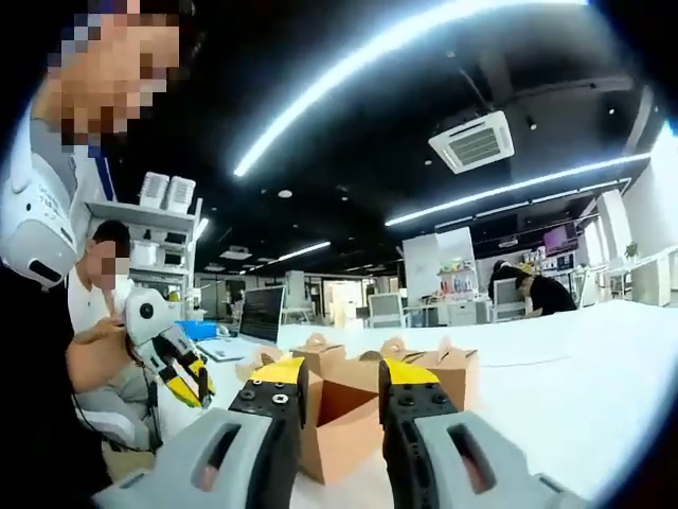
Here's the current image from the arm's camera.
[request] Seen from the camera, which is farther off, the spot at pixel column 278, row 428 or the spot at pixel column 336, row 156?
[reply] spot at pixel column 336, row 156
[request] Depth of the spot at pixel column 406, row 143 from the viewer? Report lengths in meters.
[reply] 2.39
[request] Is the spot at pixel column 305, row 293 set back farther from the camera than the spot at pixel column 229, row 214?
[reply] Yes.
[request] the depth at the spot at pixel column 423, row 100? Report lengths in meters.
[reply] 1.71
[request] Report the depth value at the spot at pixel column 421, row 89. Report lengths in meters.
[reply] 1.58
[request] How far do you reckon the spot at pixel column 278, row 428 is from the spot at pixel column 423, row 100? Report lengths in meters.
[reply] 2.43
